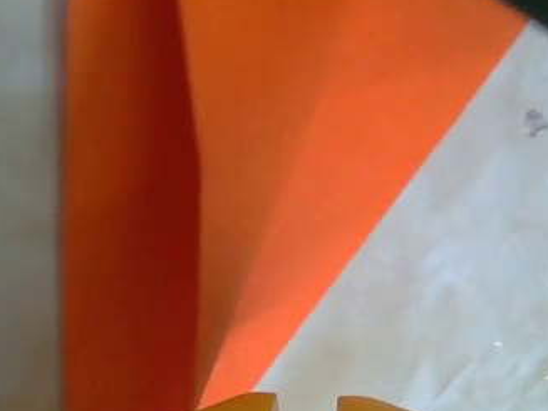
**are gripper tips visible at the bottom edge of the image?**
yes, two of them

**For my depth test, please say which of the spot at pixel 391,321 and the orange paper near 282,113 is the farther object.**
the spot at pixel 391,321

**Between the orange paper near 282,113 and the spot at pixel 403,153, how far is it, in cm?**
3.2 cm

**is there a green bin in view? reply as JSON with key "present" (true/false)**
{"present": false}

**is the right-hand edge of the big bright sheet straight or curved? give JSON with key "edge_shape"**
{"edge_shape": "straight"}

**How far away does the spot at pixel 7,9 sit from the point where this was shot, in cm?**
7.2 cm

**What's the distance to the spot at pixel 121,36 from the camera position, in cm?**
8.0 cm

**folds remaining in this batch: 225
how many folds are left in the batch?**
There are 225 folds left in the batch.

